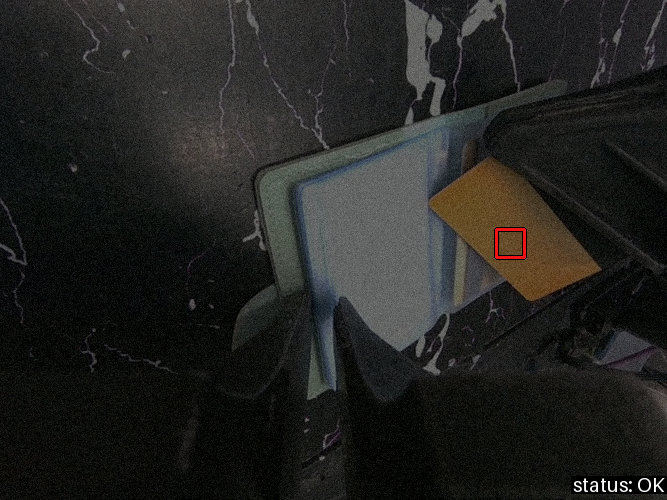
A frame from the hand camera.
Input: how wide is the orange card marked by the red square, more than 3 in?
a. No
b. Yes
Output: a
